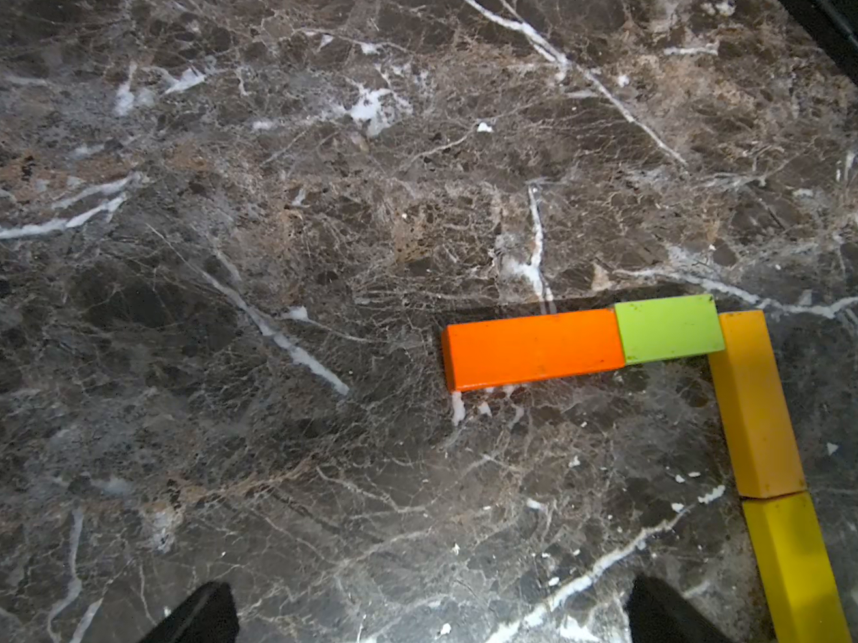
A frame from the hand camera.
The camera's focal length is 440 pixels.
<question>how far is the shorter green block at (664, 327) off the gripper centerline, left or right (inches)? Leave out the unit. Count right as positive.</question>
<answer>4.9</answer>
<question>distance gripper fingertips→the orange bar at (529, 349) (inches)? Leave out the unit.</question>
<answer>5.3</answer>
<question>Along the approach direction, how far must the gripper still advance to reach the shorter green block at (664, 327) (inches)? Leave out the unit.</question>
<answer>5.7</answer>
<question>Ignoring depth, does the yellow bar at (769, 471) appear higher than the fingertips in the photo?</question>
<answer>Yes</answer>
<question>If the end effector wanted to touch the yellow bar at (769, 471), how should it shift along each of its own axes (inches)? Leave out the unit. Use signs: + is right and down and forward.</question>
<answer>(6.9, 2.5, 4.3)</answer>
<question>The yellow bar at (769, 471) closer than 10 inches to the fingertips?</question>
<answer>Yes</answer>
